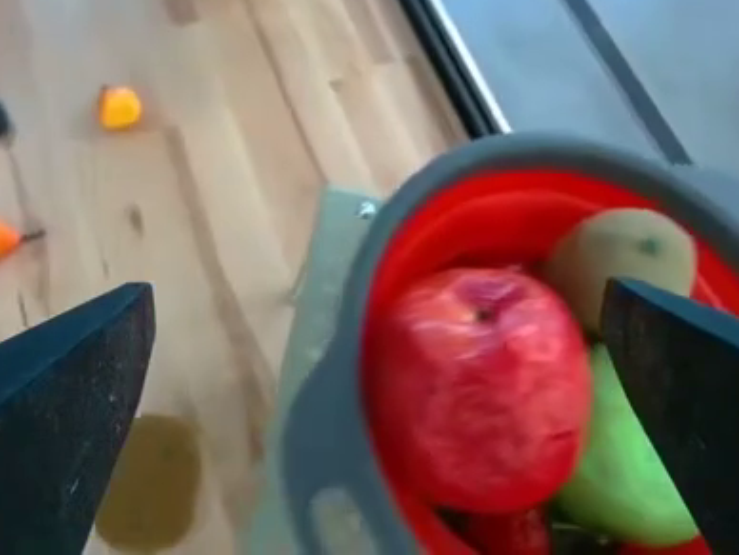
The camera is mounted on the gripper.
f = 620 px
jaw tip to the red apple at pixel <477, 367> distance ... 3 inches
jaw tip to the kiwi at pixel <629, 243> distance ... 6 inches
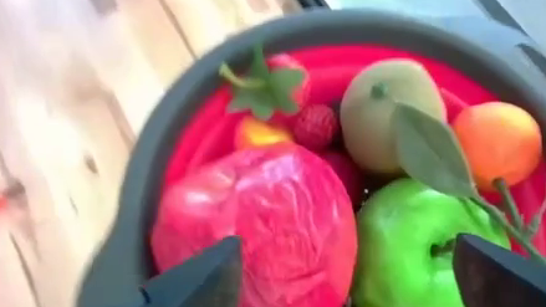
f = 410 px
jaw tip to the green apple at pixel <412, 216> distance ... 3 inches
jaw tip to the kiwi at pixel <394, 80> distance ... 4 inches
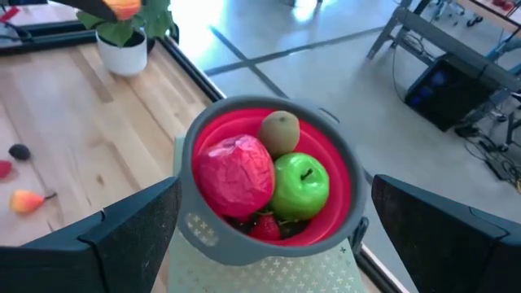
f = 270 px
jaw tip to the green apple at pixel <301, 194> distance ... 7 inches
jaw tip to the red apple at pixel <234, 162> distance ... 5 inches
